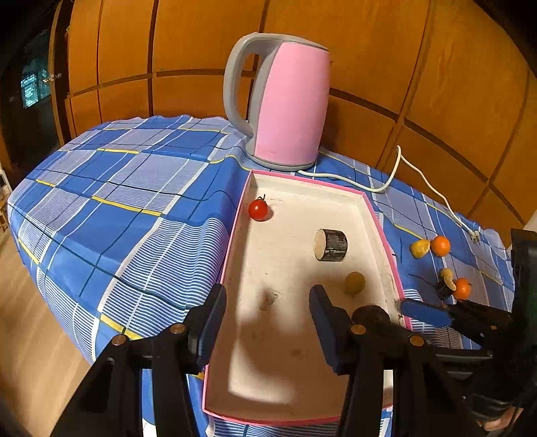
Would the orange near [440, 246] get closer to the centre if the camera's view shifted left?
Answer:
no
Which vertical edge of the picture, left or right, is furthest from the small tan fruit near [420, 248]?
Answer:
left
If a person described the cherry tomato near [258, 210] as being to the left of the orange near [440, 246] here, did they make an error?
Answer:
no
